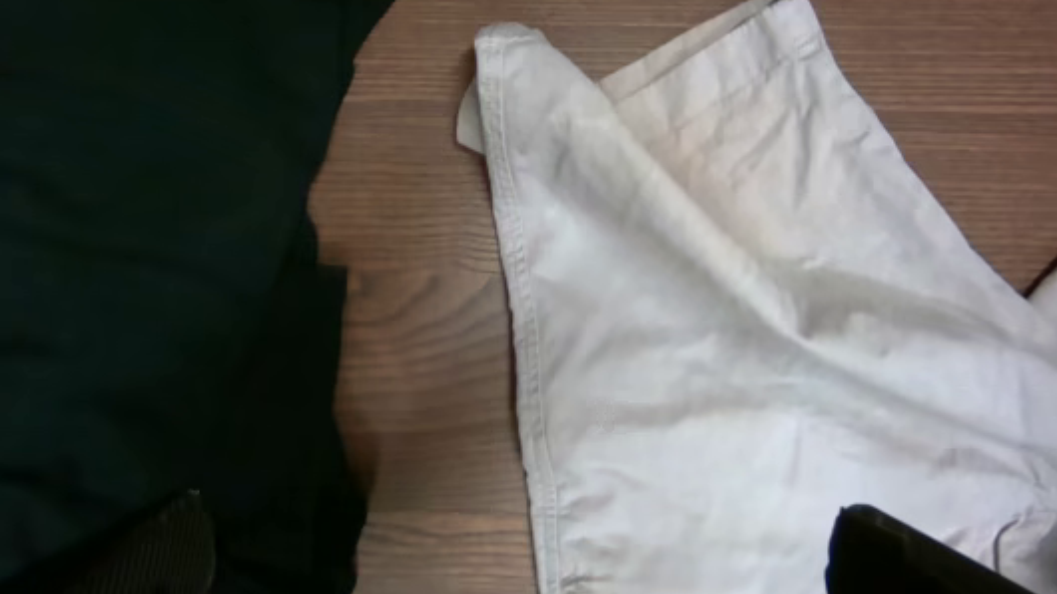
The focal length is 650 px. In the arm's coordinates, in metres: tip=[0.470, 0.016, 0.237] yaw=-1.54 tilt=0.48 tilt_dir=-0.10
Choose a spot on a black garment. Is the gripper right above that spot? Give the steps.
Black garment: pixel (116, 68)
Where the gripper would land: (492, 374)
Error right in the image ~ -0.177 m
Error up in the image ~ 0.146 m
Image right, in the arm's axes = (cos(yaw), sin(yaw)) = (cos(-1.54), sin(-1.54)) = (0.031, -1.000)
Image up, in the arm's axes = (-sin(yaw), cos(yaw)) = (1.000, 0.031)
Move = error right * image right + error up * image up = -0.177 * (0.031, -1.000) + 0.146 * (1.000, 0.031) = (0.141, 0.182) m
Target = tip + move = (0.470, 0.016) + (0.141, 0.182) = (0.611, 0.198) m
Length of the move = sqrt(0.141**2 + 0.182**2) = 0.230 m
Lined up (within 0.02 m)? 0.230 >= 0.02, so no
